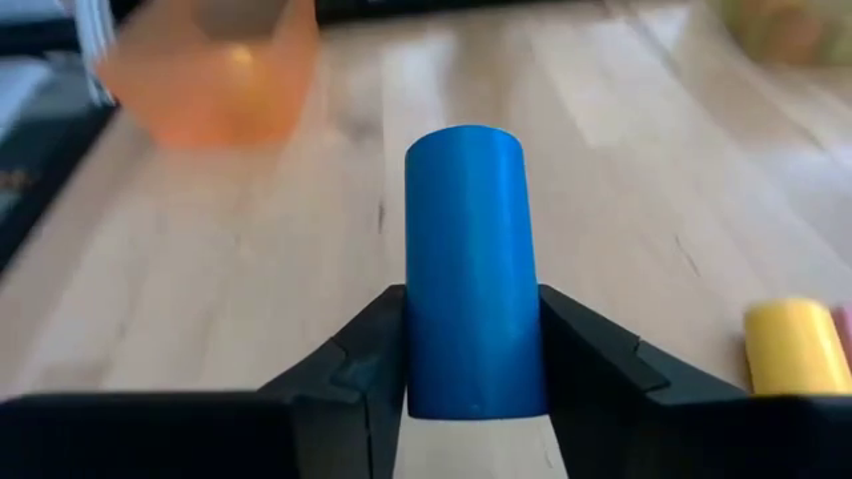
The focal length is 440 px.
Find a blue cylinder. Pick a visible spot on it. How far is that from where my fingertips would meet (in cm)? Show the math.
Where the fingertips would meet: pixel (466, 313), depth ≈ 10.9 cm
Blue cylinder: pixel (474, 331), depth ≈ 8.6 cm
Ahead = object depth - fingertip depth = 8.6 - 10.9 = -2.3 cm
Right of the fingertips ≈ -0.1 cm
Down from the fingertips ≈ 0.0 cm
Total distance = sqrt(ahead^2 + right^2 + down^2) = sqrt((-2.3)^2 + (-0.1)^2 + 0.0^2) = 2.3 cm
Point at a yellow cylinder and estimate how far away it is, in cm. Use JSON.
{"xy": [794, 350], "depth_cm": 16.8}
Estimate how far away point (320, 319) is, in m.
0.23
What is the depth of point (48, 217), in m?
0.31
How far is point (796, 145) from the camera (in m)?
0.29
